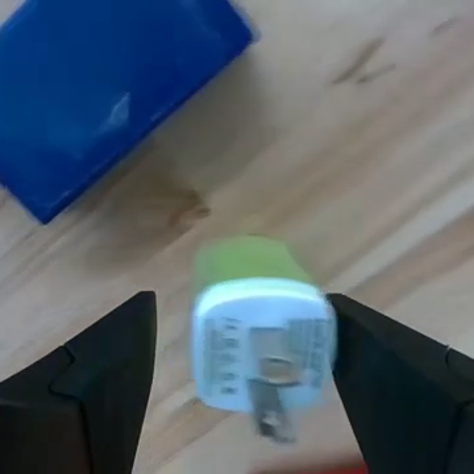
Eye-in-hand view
| fingertips → the green-and-white plug adapter seen at column 258, row 332 (cm) | 2 |
| the blue block seen at column 90, row 99 alignment move from the gripper's centerline (cm) | 3 left / 5 up |
